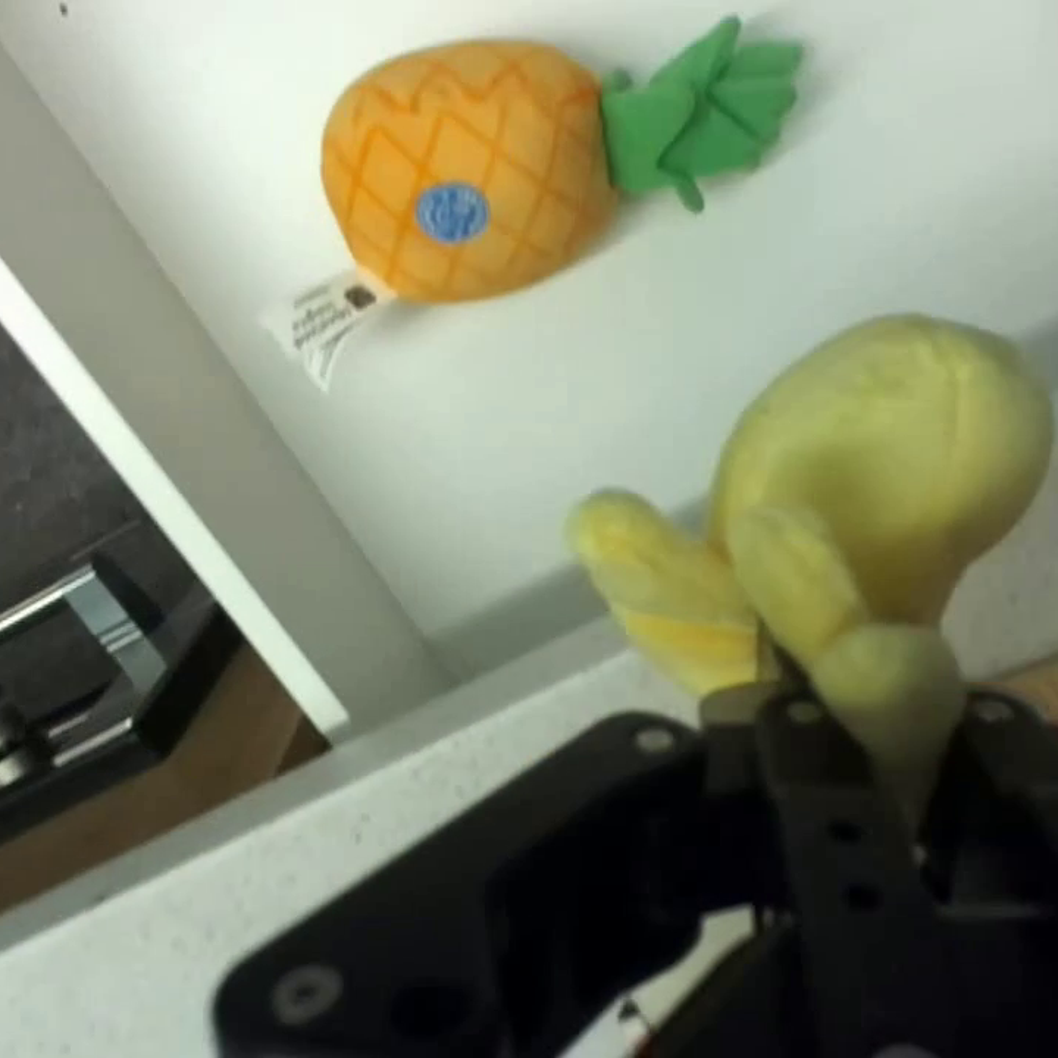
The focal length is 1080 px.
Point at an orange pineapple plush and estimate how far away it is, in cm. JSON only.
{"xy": [491, 144], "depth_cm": 34.3}
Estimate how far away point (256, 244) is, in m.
0.419
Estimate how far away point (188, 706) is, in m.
0.526
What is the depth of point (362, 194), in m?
0.351
